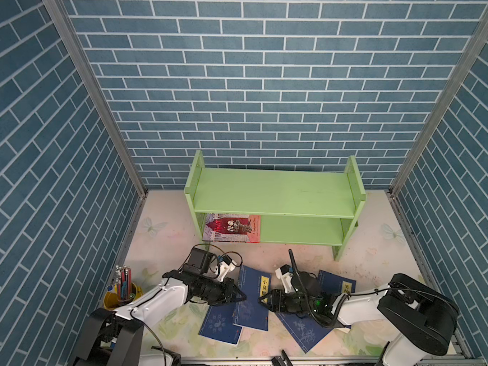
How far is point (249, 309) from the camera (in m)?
0.83
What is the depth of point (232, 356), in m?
0.80
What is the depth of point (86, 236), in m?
0.87
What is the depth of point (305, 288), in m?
0.69
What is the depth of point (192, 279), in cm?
64.9
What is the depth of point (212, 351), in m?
0.81
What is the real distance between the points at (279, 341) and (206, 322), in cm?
23.7
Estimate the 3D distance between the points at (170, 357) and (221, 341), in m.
0.20
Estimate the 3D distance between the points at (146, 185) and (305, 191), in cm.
81.6
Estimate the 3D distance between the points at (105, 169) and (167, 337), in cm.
65.1
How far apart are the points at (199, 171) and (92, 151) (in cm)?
37.7
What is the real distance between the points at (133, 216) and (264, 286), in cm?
71.4
